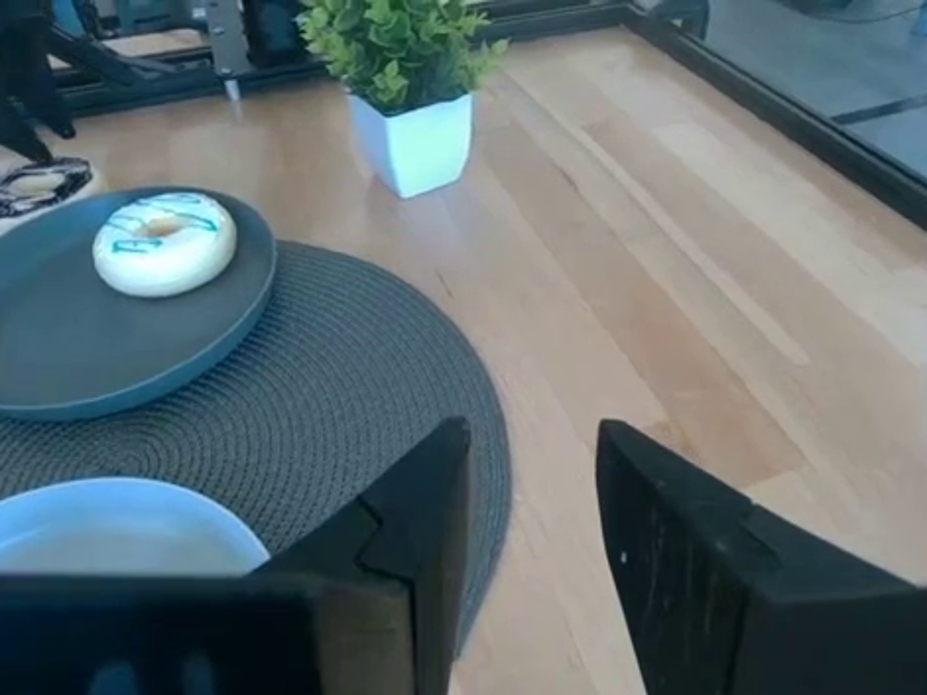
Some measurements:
(1) When the white-iced donut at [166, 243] is dragged toward the photo's centre, which side of it leads, right or left?
a) left
b) right
Solution: b)
(2) To fix the centring error on the white-iced donut, should the camera be rotated left or right?
a) right
b) left
Solution: b)
(3) Which way should the plate at [48, 347] slide to get closer to the centre of the photo, left or right?
a) right
b) left
Solution: a)
